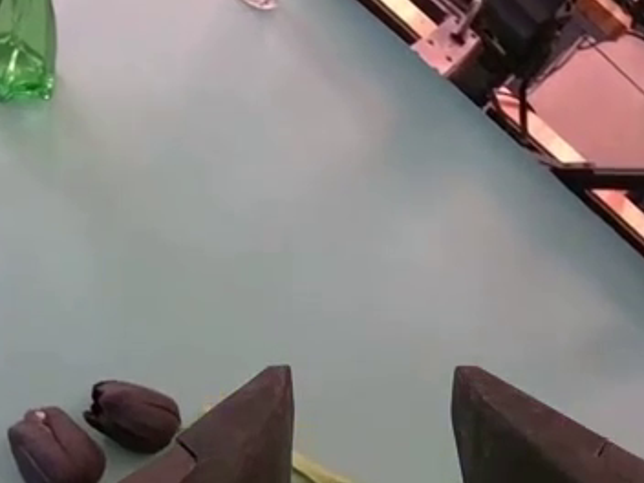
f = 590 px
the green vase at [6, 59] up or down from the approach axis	up
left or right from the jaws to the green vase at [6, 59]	left
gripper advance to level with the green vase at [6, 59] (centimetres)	31.1
